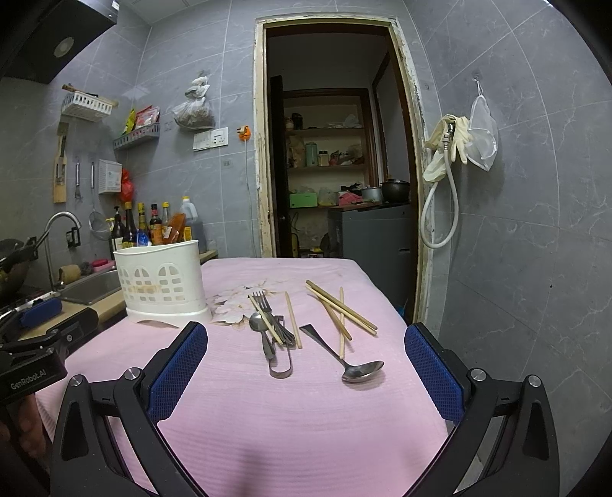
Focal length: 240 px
From this vantage point, how far off is the surface at (419,264) (m)? A rough figure will do.

1.0

Which is farther away in this picture, the surface at (399,375) or the surface at (354,159)?

surface at (354,159)

I want to know how far the surface at (304,229) is from the camera. Report lengths in m. A rough figure will do.

2.2

Which object lies further away from the lens, the surface at (343,112) or the surface at (176,420)?

surface at (343,112)

Give me the direct distance from the surface at (176,420) to the surface at (354,159). Report lengths in m. A rough figure will do.

2.3

Estimate how far the surface at (304,229) lies from the surface at (374,184) in the physical scene. Report lengths in m. A rough figure will do.

0.8

Depth reading at the surface at (374,184) (m)? A rough figure will do.

2.0

Distance between the surface at (399,375) and the surface at (343,112) please
Report lengths in m. A rough figure will do.

2.4

